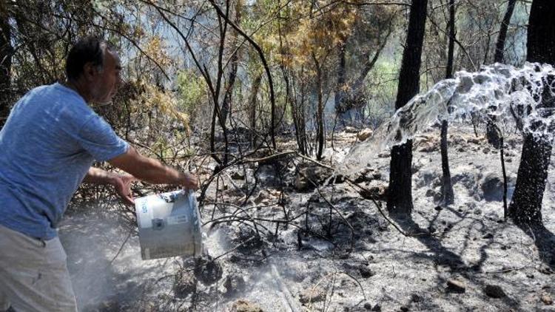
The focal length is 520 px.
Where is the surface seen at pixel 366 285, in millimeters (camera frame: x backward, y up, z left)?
(-4387, -1098, -758)

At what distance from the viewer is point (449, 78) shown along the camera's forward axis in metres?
7.61

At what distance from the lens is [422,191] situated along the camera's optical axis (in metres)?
7.82

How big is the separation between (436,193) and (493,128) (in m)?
2.56

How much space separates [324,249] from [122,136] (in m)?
2.43

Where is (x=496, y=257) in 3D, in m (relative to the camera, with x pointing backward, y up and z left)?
(-5.08, -1.00, -2.16)

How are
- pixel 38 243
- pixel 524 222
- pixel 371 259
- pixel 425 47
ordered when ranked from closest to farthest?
pixel 38 243, pixel 371 259, pixel 524 222, pixel 425 47

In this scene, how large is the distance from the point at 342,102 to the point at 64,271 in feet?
43.3

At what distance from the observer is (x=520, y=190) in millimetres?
5906

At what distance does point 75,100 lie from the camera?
7.22 feet

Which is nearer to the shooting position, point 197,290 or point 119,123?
point 197,290

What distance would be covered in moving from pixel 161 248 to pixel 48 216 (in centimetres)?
73

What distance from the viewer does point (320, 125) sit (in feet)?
34.0

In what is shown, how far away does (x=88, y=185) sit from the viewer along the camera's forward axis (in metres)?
4.93

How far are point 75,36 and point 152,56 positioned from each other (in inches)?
99.0

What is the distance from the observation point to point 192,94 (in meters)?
13.2

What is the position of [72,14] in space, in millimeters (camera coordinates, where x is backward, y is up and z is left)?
(-4688, 1288, 1866)

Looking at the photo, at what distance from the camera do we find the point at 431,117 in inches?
266

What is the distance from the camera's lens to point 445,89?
21.4 ft

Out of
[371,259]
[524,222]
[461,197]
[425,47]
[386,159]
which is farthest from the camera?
[425,47]

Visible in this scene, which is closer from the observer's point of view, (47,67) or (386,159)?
(47,67)

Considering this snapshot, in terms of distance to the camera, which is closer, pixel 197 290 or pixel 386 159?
pixel 197 290

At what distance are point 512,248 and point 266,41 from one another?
21.0 ft
